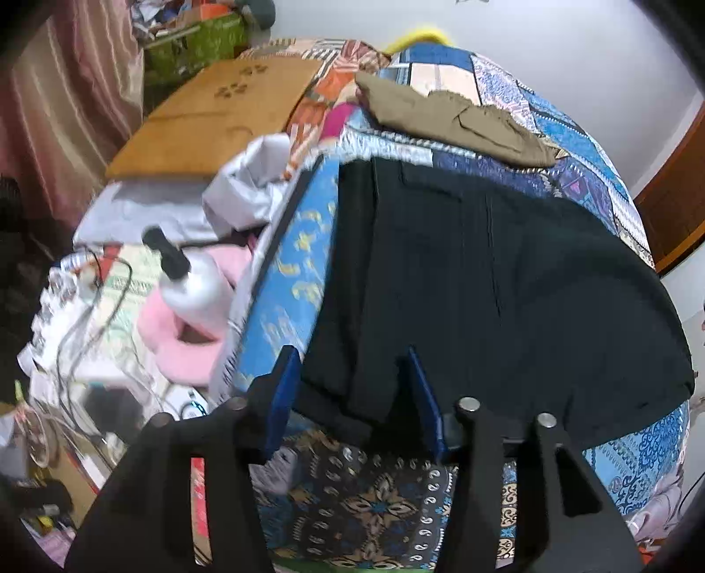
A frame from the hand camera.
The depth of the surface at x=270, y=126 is 372 mm.
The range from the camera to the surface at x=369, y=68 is 708 mm.
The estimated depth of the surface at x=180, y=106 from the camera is 388 mm.
